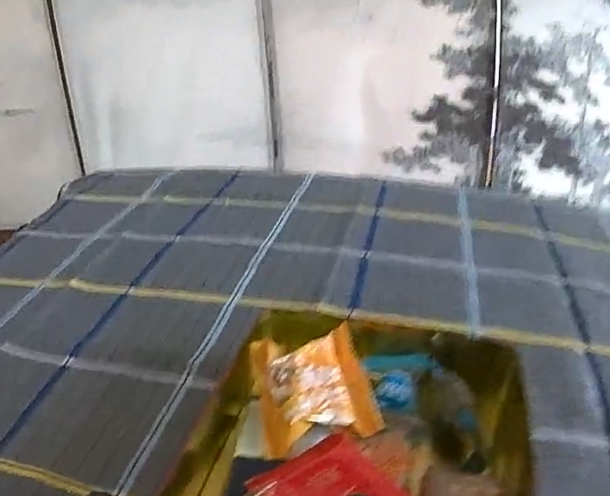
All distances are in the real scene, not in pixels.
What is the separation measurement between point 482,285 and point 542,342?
0.300 ft

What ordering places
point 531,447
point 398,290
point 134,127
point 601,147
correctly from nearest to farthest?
1. point 531,447
2. point 398,290
3. point 601,147
4. point 134,127

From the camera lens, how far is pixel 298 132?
3.989 feet

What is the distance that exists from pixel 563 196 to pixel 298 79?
652mm

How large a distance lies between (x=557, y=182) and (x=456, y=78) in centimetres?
32.7

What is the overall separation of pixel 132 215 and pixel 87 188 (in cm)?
16.1

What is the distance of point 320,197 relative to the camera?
2.206 ft

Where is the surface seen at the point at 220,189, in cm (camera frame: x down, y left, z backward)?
(-8.0, 11.0, -70.4)

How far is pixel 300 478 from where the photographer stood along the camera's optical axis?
9.73 inches

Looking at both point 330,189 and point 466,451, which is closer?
point 466,451

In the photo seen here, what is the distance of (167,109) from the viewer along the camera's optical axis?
3.986 feet

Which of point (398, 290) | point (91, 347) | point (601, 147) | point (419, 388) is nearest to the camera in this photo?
point (419, 388)

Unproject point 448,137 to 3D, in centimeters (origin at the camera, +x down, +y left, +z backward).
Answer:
(-25.1, -31.7, -112.9)

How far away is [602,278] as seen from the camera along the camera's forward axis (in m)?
0.509

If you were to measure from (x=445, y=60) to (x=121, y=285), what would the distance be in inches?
33.85

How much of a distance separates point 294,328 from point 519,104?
0.926 metres

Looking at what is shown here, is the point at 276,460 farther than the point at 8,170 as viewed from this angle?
No

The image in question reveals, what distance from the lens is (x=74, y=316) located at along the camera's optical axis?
1.449 ft

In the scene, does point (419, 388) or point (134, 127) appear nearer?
point (419, 388)

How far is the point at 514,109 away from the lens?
1067 millimetres

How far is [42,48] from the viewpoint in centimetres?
114.1

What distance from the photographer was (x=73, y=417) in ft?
1.079

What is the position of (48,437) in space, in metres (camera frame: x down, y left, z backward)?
(0.124, 0.172, -0.310)
